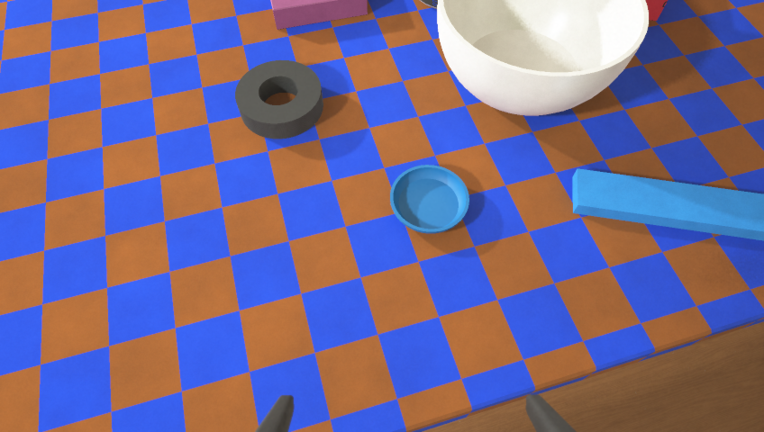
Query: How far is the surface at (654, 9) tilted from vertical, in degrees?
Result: 0
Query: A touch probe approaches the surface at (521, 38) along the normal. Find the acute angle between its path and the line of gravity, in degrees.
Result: 0
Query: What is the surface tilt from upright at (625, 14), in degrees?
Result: 7
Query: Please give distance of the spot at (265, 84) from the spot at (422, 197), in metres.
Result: 0.16
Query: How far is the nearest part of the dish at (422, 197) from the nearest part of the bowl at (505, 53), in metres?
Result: 0.06
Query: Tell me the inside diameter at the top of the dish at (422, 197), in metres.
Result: 0.05
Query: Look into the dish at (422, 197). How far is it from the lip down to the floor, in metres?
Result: 0.01
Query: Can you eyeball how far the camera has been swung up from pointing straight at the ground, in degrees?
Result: 30
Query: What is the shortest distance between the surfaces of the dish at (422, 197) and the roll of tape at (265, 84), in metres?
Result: 0.09
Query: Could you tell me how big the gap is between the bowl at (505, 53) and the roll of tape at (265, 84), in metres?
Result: 0.10
